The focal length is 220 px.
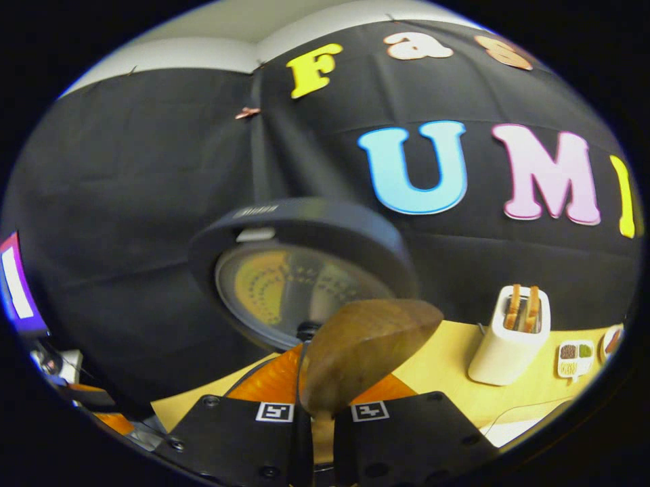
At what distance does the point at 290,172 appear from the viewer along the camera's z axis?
79.3cm

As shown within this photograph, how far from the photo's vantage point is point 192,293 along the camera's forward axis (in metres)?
0.672

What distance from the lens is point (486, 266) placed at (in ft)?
1.645

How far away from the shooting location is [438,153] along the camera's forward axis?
505 mm

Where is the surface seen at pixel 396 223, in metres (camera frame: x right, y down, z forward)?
(0.218, -0.070, 0.638)

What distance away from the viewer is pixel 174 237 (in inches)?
24.80

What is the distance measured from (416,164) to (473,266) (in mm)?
376

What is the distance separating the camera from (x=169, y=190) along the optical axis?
1.996ft

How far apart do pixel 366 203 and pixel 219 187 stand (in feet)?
1.831

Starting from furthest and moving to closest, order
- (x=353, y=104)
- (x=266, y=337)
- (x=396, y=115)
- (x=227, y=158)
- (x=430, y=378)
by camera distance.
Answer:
(x=227, y=158)
(x=353, y=104)
(x=396, y=115)
(x=430, y=378)
(x=266, y=337)

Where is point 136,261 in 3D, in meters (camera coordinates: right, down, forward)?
(-0.635, 0.063, 0.522)

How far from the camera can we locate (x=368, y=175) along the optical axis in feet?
2.116

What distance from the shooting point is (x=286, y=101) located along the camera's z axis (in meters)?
0.719

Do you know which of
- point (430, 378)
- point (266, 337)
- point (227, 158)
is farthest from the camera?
point (227, 158)

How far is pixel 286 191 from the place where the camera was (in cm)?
82.9

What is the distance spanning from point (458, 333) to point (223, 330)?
0.836 meters

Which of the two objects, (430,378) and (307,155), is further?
(307,155)

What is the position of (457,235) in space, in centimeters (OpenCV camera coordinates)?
(37.8, -3.0, 53.8)

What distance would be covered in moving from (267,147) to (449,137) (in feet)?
2.330

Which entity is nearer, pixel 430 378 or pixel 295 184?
pixel 430 378

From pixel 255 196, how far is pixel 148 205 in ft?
1.478

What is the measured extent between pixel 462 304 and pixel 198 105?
133.4cm

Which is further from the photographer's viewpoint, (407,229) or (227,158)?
(227,158)
